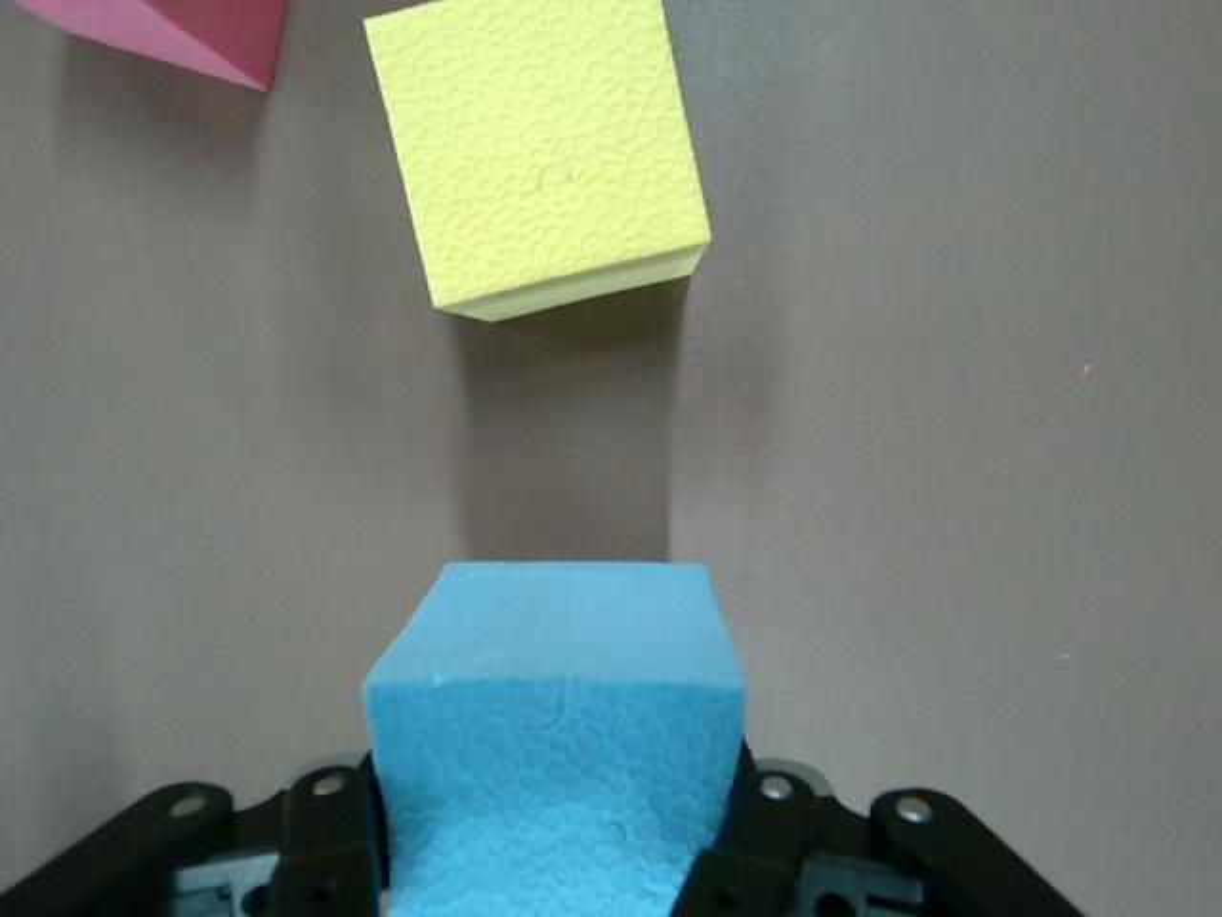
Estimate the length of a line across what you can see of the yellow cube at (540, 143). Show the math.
Actual span ≈ 6.0 cm
Edges: (402, 176), (684, 110)
Span in pixels = sqrt((684 - 402)^2 + (176 - 110)^2) = 290 px
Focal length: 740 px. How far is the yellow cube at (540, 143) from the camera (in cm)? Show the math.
Depth = focal length * actual span / span in pixels = 740 * 6.0 / 290 = 15.3 cm
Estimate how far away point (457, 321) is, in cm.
21.9
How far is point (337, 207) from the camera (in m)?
0.215
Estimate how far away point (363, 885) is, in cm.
8.8
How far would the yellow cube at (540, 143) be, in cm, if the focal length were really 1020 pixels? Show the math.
Depth = focal length * actual span / span in pixels = 1020 * 6.0 / 290 = 21.1 cm
